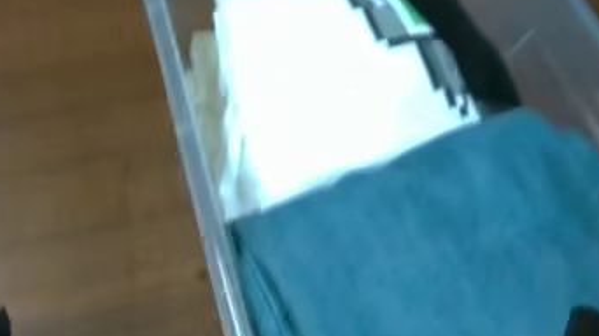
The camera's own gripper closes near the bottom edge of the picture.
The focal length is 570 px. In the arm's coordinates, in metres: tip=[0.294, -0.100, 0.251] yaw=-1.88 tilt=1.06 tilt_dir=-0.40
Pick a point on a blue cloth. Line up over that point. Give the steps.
Blue cloth: pixel (419, 270)
Spot straight below the gripper: below the picture
Offset right in the picture ≈ 0.083 m
Offset up in the picture ≈ 0.071 m
Picture right, in the arm's axes = (cos(yaw), sin(yaw)) = (cos(-1.88), sin(-1.88)) = (-0.304, -0.953)
Picture up, in the arm's axes = (-sin(yaw), cos(yaw)) = (0.953, -0.304)
Move = offset right × picture right + offset up × picture up = 0.083 × (-0.304, -0.953) + 0.071 × (0.953, -0.304) = (0.042, -0.101) m
Target = tip + move = (0.294, -0.100) + (0.042, -0.101) = (0.336, -0.201) m
Length of the move = √(0.042² + (-0.101)²) = 0.109 m
Lined up already (within 0.02 m)? 0.109 ≥ 0.02, so no
